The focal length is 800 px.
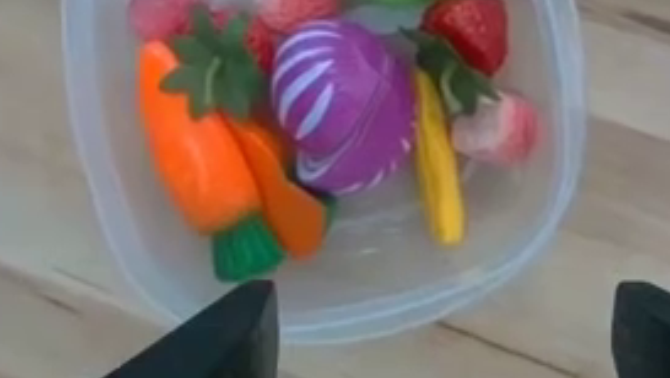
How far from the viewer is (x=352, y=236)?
311mm

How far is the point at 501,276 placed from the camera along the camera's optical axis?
303 mm

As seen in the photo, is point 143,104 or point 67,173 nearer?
point 143,104

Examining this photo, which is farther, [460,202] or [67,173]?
[67,173]

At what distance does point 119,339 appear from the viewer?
33.5cm

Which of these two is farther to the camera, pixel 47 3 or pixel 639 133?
pixel 47 3

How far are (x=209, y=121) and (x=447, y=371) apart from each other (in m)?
0.132

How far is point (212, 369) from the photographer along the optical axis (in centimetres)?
7.7

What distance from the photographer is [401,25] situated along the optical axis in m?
0.292

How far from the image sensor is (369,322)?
31.1 centimetres

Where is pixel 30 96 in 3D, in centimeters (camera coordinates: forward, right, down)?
(33.9, -12.5, -3.8)

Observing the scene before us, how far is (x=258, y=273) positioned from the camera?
299mm

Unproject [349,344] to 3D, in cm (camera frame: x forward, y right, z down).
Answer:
(31.7, 0.6, 6.2)

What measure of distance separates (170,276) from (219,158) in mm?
74

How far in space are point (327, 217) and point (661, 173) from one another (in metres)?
0.126

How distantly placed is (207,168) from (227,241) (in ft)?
0.099

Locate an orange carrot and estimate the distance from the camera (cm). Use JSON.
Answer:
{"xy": [207, 160], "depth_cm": 27.9}

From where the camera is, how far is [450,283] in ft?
1.002
